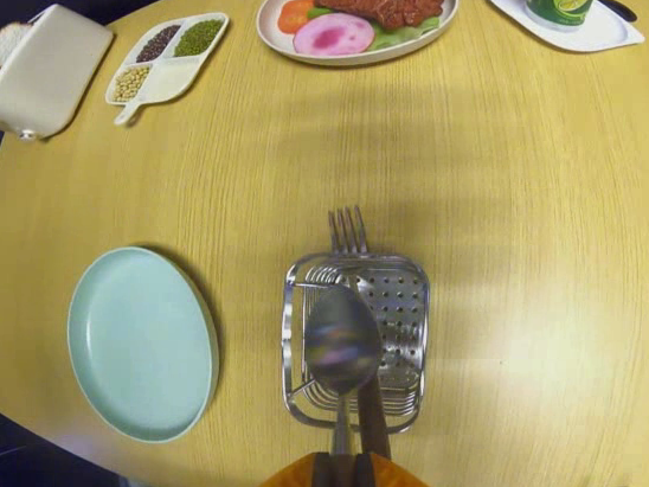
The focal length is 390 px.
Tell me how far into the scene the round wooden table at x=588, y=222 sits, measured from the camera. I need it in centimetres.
25.6 cm
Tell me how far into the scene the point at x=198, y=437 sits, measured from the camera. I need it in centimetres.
31.4 cm
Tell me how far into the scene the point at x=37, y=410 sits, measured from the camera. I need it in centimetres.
40.5 cm
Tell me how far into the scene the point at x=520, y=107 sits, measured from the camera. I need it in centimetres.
28.9 cm
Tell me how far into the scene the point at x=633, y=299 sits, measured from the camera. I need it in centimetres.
23.1 cm
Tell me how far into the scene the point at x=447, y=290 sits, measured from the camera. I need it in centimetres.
27.8 cm
